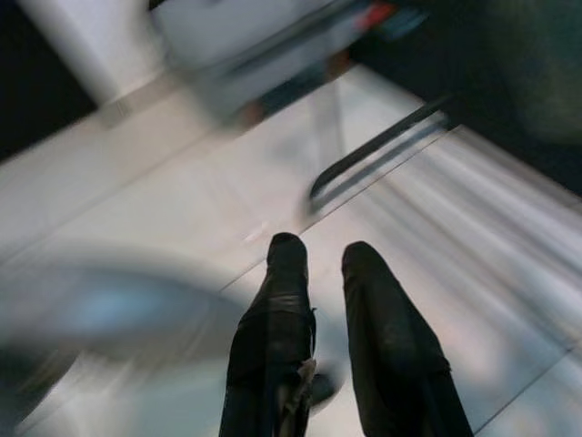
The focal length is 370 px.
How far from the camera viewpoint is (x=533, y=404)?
0.613 m

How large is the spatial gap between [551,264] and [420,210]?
0.916 feet

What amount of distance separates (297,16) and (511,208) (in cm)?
67.8

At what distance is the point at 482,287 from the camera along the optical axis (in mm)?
737

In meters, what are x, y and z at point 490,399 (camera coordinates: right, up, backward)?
(0.344, -0.317, -0.631)

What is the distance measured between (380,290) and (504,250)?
0.825 metres

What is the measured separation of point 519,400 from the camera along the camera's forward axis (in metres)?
0.621

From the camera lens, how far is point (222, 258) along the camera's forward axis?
0.924 m

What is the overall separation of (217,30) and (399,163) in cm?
57.2

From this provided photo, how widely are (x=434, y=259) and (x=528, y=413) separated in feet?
1.022

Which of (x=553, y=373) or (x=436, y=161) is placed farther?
(x=436, y=161)

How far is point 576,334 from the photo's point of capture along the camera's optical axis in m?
0.655

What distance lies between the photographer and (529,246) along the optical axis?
766mm

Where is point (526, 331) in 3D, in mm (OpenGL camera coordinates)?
(436, -215, -675)

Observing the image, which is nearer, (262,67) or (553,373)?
(553,373)

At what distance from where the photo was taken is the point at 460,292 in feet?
2.429

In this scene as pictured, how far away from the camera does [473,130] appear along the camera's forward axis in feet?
3.149

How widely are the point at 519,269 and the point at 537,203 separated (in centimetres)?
18.0

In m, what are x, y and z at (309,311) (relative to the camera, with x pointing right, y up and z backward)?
(0.004, -0.020, -0.075)

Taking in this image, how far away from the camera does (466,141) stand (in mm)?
955
